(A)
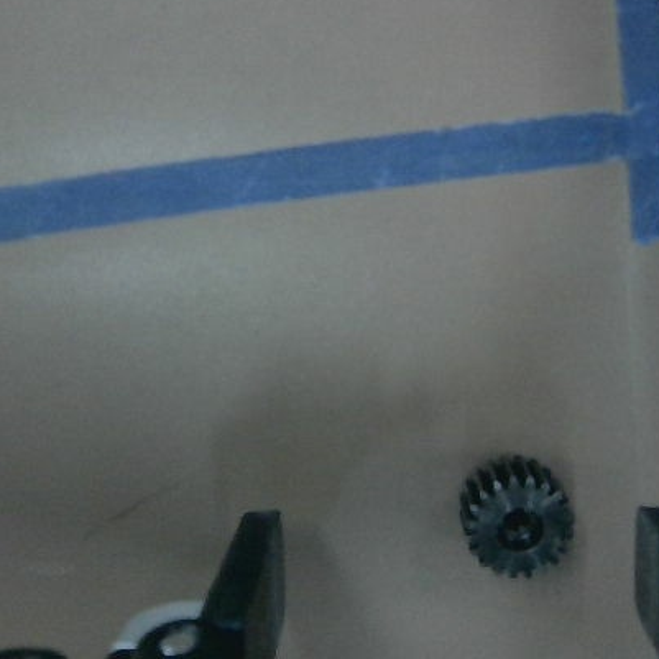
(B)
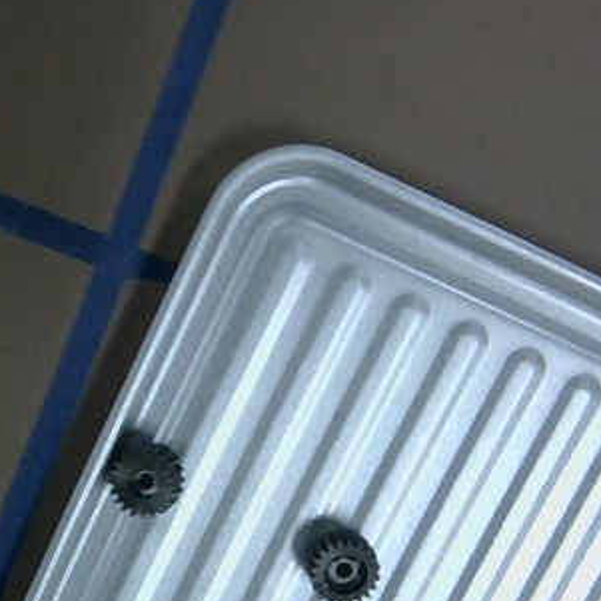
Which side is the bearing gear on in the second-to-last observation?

right

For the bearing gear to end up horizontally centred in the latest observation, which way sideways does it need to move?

right

